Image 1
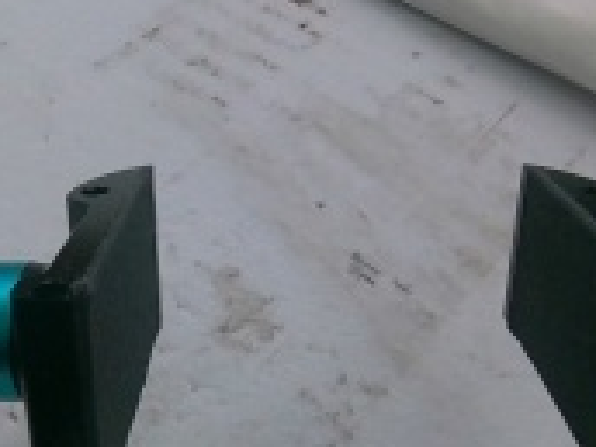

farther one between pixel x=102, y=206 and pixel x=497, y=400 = Pixel x=497, y=400.
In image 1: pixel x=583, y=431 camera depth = 0.092 metres.
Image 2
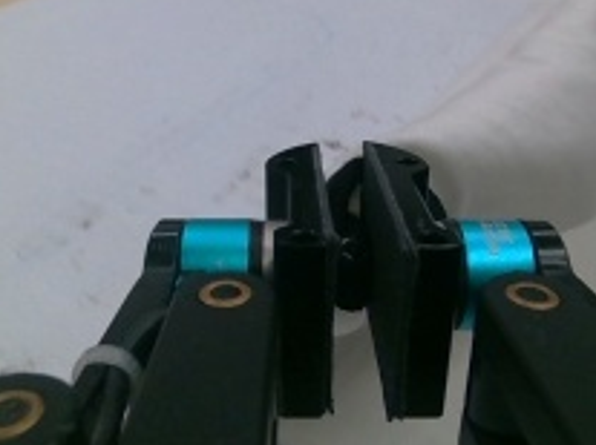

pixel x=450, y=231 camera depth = 0.087 metres.
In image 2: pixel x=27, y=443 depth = 0.054 metres.
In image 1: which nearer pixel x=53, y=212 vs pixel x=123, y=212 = Pixel x=123, y=212.
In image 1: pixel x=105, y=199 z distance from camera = 0.096 metres.
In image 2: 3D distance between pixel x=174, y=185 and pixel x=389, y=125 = 0.120 metres.
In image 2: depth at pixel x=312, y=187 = 0.096 metres.
